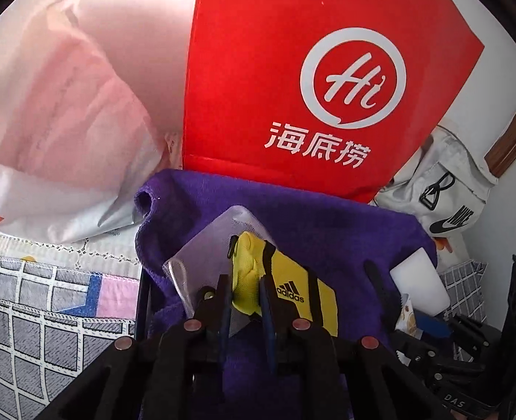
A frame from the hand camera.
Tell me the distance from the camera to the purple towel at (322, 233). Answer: 235 mm
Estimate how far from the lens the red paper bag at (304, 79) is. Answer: 130 mm
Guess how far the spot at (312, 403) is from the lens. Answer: 41 mm
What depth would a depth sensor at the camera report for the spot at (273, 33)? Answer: 103 mm
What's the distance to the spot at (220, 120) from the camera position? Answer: 157 mm
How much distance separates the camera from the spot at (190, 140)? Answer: 173 mm
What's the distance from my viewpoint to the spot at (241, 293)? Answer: 120 mm
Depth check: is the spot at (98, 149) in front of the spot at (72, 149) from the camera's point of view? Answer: No
